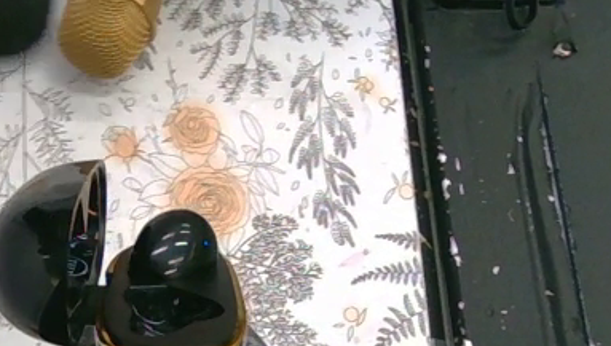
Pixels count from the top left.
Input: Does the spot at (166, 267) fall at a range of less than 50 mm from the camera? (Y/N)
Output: N
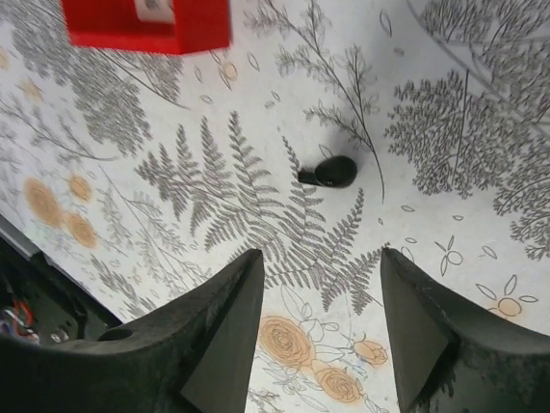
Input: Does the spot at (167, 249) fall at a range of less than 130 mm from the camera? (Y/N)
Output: N
